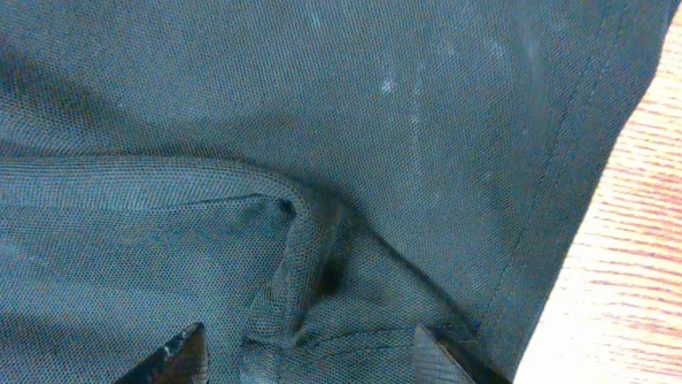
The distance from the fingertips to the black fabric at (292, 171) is 2 inches.
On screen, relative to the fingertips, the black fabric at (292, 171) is higher.
